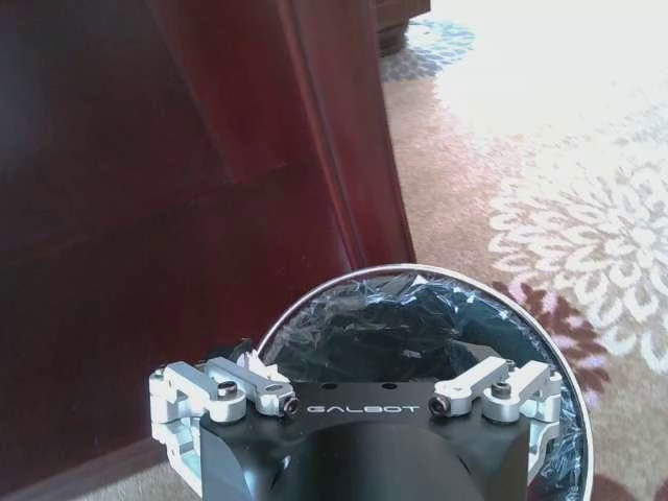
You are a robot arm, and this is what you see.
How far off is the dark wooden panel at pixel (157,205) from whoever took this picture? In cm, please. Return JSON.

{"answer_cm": 74.5}

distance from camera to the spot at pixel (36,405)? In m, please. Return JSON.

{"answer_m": 0.547}

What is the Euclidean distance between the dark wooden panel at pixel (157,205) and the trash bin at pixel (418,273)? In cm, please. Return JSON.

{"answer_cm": 57.7}

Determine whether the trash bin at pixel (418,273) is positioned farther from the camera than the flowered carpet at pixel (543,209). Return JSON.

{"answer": false}

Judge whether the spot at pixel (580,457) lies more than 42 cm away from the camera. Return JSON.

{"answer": false}

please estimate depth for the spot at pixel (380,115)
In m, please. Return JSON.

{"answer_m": 0.351}

